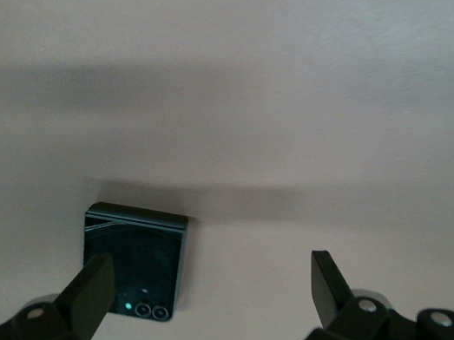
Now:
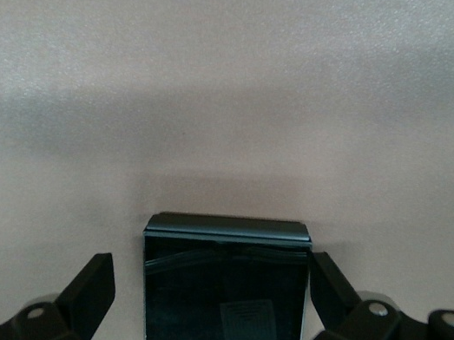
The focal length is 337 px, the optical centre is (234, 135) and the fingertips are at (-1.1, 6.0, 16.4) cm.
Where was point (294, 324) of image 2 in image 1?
[171, 281]
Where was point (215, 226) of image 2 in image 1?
[132, 215]
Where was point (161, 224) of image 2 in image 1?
[97, 210]
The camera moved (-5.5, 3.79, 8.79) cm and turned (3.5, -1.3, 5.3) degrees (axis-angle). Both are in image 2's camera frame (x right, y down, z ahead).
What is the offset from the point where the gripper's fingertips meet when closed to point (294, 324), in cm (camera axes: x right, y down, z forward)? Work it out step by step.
Same point in image 1: (171, 281)
Lens distortion: small
Corrected for the turn = (171, 281) rotated by (-3.5, 1.3, -5.3) degrees = (192, 311)
Disparity in x = 192 - 294 = -102 px
Pixels from centre = 192 - 234 = -42 px
Depth = (focal length × move right - pixels from centre × move ahead) / disparity = (337 × (-5.5) - (-42) × 8.79) / (-102) = (-1853.5 - (-369.18)) / (-102) = -1484.32 / (-102) = 14.6 cm
Right of the camera = (x - centre x) × depth / focal length = (294 - 234) × 14.6 / 337 = 2.6 cm
Down from the camera = (y - centre y) × depth / focal length = (324 - 135) × 14.6 / 337 = 8.2 cm
From the fingertips = (right, down, depth) - fingertips = (2.6, 8.2, 14.6) - (-1.1, 6.0, 16.4) = (3.7, 2.2, -1.8) cm
Between the fingers? no
